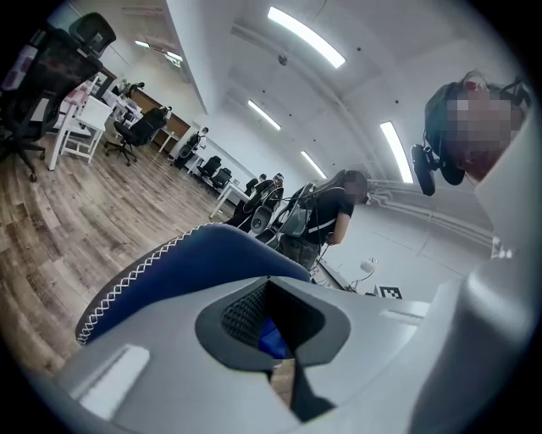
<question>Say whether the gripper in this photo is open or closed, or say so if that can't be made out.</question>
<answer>Can't be made out clearly</answer>
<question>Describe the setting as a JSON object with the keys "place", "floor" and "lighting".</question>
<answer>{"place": "office or workshop", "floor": "wood-look planks", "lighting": "long ceiling lights"}</answer>
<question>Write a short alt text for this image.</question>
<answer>Tilted fisheye view of people in a bright workspace</answer>
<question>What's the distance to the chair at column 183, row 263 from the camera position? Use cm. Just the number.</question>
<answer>13</answer>
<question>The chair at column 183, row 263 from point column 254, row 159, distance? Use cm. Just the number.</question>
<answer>522</answer>
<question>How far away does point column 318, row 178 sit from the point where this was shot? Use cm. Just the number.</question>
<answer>535</answer>
